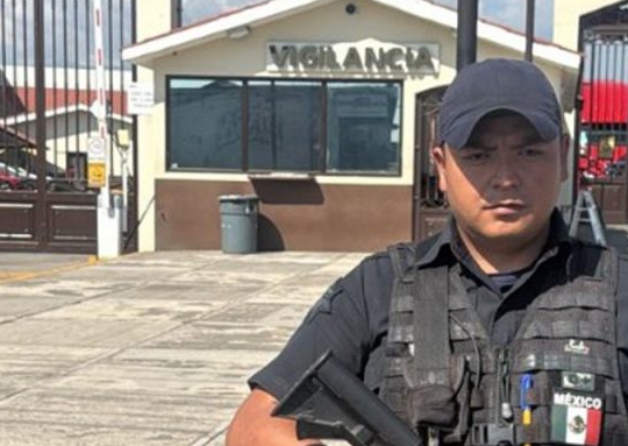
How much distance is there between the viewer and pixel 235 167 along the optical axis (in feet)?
54.6

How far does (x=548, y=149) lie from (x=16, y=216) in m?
16.5

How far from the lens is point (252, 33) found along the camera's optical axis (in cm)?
1638

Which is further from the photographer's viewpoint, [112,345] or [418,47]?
[418,47]

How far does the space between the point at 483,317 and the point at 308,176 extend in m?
14.5

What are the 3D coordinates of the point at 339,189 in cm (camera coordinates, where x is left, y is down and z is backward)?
(-40, -52, -1630)

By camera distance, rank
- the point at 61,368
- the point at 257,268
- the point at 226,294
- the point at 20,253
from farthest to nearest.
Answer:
the point at 20,253 > the point at 257,268 > the point at 226,294 > the point at 61,368

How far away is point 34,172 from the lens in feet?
57.6

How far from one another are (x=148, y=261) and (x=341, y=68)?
4172 millimetres

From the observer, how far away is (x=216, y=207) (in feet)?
54.6

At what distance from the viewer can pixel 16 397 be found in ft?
21.5

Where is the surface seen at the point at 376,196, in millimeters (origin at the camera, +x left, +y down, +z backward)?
(-970, -414, -16174)

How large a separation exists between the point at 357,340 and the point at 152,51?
14.9 meters

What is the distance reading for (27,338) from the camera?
8679 mm

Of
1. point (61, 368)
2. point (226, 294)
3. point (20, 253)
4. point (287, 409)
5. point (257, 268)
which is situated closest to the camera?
point (287, 409)

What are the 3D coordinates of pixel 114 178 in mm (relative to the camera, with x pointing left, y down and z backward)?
(3195, -697, -17178)

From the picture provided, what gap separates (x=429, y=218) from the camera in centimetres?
1617

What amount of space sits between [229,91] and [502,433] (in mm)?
15220

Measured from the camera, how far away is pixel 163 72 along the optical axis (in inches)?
658

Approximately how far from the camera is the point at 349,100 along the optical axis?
16237 millimetres

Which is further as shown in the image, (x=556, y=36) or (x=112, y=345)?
(x=556, y=36)

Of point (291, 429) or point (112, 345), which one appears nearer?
point (291, 429)

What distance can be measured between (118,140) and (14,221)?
223cm
